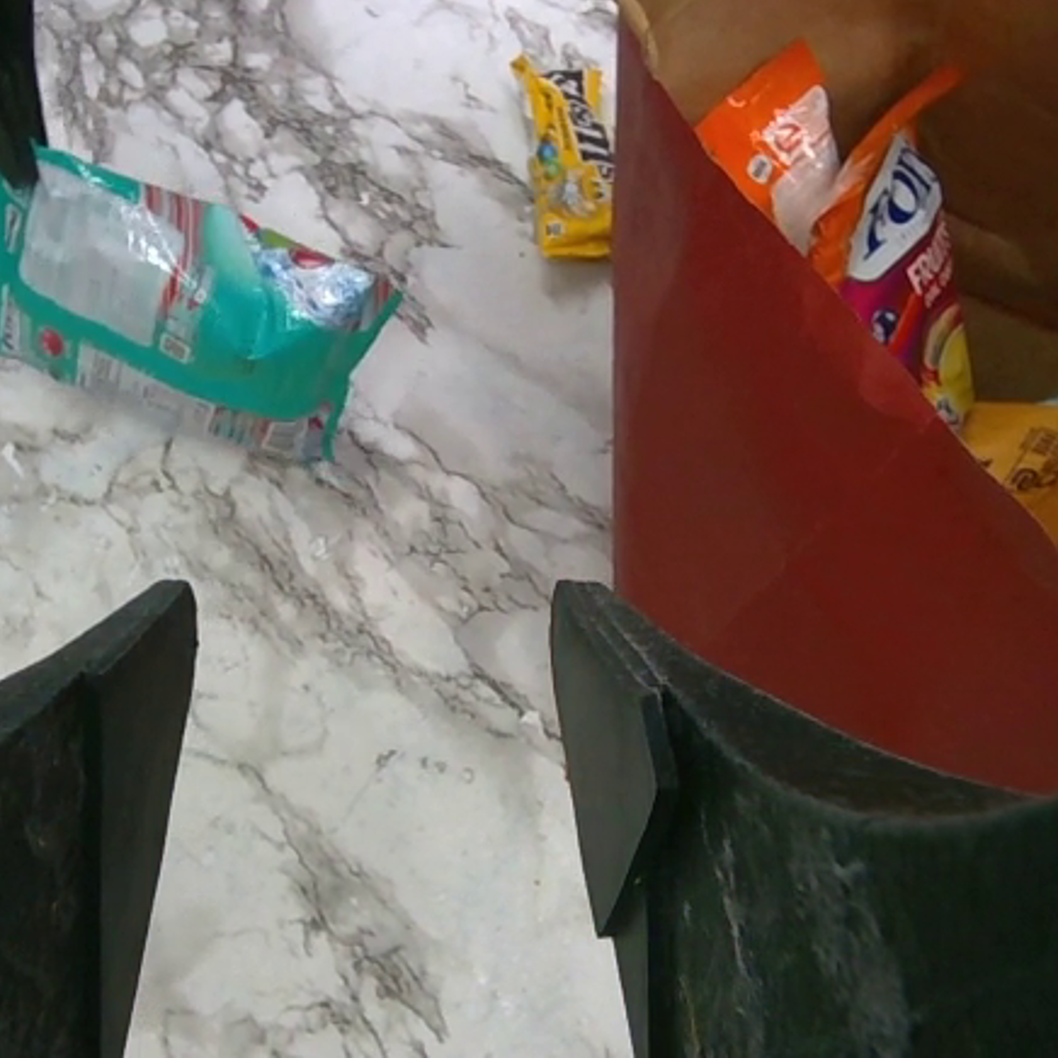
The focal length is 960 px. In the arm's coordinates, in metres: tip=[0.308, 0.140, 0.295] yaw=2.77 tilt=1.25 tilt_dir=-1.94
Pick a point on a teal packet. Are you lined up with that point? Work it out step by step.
Teal packet: pixel (134, 292)
Going straight down, the gripper lands at: (396, 759)
Offset right in the picture ≈ -0.091 m
Offset up in the picture ≈ 0.152 m
Picture right, in the arm's axes = (cos(yaw), sin(yaw)) = (cos(2.77), sin(2.77)) = (-0.932, 0.363)
Picture up, in the arm's axes = (-sin(yaw), cos(yaw)) = (-0.363, -0.932)
Move = offset right × picture right + offset up × picture up = -0.091 × (-0.932, 0.363) + 0.152 × (-0.363, -0.932) = (0.030, -0.175) m
New position = tip + move = (0.308, 0.140) + (0.030, -0.175) = (0.338, -0.035) m
Distance to move = √(0.030² + (-0.175)²) = 0.178 m
Lined up (within 0.02 m)? 0.178 ≥ 0.02, so no
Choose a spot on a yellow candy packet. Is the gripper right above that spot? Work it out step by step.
Yellow candy packet: pixel (571, 146)
Going straight down, the gripper lands at: (396, 759)
Offset right in the picture ≈ 0.091 m
Offset up in the picture ≈ 0.291 m
Picture right, in the arm's axes = (cos(yaw), sin(yaw)) = (cos(2.77), sin(2.77)) = (-0.932, 0.363)
Picture up, in the arm's axes = (-sin(yaw), cos(yaw)) = (-0.363, -0.932)
Move = offset right × picture right + offset up × picture up = 0.091 × (-0.932, 0.363) + 0.291 × (-0.363, -0.932) = (-0.190, -0.238) m
New position = tip + move = (0.308, 0.140) + (-0.190, -0.238) = (0.118, -0.098) m
Distance to move = √((-0.190)² + (-0.238)²) = 0.305 m
Lined up (within 0.02 m)? 0.305 ≥ 0.02, so no
